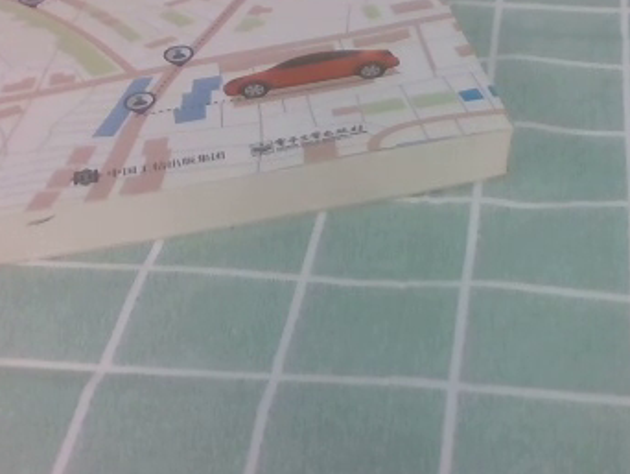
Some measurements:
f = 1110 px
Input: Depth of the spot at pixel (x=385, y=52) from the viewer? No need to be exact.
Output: 385 millimeters
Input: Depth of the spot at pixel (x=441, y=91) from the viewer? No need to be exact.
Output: 362 millimeters
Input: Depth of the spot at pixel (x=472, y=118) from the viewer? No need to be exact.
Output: 348 millimeters
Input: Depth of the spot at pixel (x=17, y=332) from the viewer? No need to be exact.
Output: 321 millimeters
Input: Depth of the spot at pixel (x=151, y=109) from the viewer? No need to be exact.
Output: 371 millimeters
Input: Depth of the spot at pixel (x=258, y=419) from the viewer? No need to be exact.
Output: 288 millimeters
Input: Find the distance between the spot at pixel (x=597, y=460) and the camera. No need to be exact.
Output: 269 millimeters
